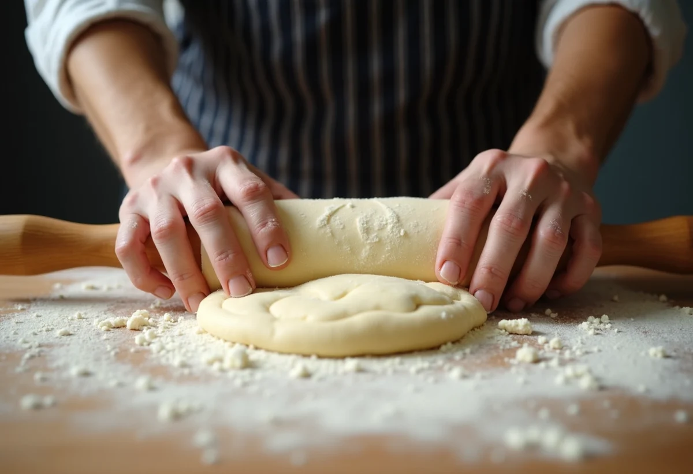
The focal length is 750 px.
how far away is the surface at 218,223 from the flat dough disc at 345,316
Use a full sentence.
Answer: As the crow flies, the flat dough disc at 345,316 to the surface at 218,223 is 11.3 centimetres.
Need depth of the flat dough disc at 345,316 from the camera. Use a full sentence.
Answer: Relative to the camera, the flat dough disc at 345,316 sits at a depth of 45.2 centimetres.
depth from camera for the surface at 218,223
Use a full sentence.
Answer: Measured from the camera, the surface at 218,223 is 50.1 centimetres away.
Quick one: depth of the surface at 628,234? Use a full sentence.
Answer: In camera coordinates, the surface at 628,234 has a depth of 62.0 centimetres.
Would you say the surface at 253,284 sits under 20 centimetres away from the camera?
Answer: no
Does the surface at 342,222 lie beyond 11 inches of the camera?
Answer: yes
